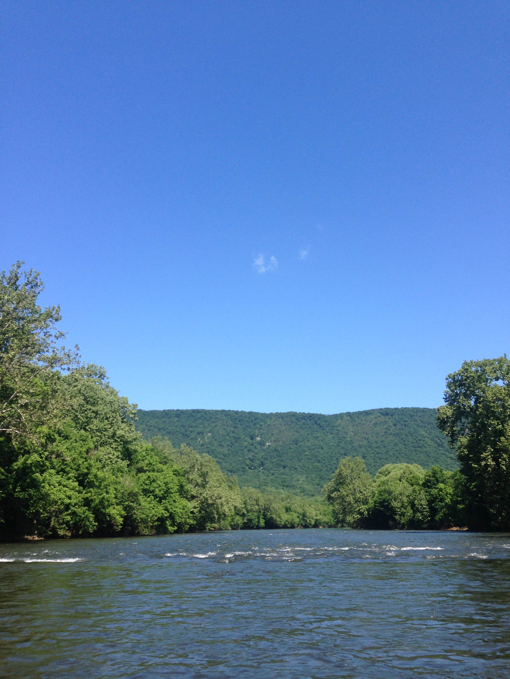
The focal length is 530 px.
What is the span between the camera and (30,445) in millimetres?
41469

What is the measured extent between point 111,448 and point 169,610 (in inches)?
2009

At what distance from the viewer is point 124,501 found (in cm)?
5778

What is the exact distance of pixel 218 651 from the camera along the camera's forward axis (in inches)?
409

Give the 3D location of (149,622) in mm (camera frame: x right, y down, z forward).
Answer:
(-2542, 6864, 12922)

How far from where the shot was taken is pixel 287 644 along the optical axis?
11.0 metres

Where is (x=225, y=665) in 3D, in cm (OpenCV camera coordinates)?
(-53, 581, 951)

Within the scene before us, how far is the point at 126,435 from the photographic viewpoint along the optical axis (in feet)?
217

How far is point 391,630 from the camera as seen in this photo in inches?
474

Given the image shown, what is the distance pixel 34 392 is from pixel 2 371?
3067mm

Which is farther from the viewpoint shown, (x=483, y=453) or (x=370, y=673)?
(x=483, y=453)

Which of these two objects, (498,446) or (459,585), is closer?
(459,585)

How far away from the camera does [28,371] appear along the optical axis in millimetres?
41500

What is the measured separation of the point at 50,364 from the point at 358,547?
27.1 metres

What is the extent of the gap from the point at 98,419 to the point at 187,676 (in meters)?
57.6

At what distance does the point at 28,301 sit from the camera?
4091 cm

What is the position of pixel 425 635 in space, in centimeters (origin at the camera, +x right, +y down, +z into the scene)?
(371, 643, 1162)

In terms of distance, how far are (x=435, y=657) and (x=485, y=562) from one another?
18467 millimetres

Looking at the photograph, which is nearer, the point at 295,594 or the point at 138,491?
the point at 295,594

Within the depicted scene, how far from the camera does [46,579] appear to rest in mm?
19891

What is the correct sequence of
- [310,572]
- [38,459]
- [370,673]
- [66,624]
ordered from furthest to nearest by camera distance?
[38,459] → [310,572] → [66,624] → [370,673]

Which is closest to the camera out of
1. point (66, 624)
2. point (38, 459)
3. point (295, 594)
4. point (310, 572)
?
point (66, 624)

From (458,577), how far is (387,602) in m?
6.70
